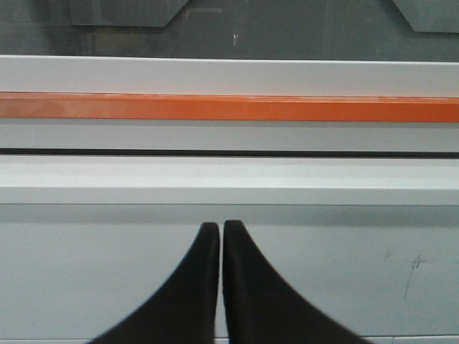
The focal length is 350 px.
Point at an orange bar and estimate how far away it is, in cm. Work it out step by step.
Position in the image: (24, 105)
Opposite edges: (229, 96), (229, 120)
Size in pixels = 120 - 96 = 24 px
Physical size ≈ 2.4 cm
Distance from the camera = focal length * physical size / size in pixels = 350 * 2.4 / 24 = 35.0 cm
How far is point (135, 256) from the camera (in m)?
0.374
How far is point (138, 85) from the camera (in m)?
0.369
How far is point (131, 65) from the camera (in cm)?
35.9
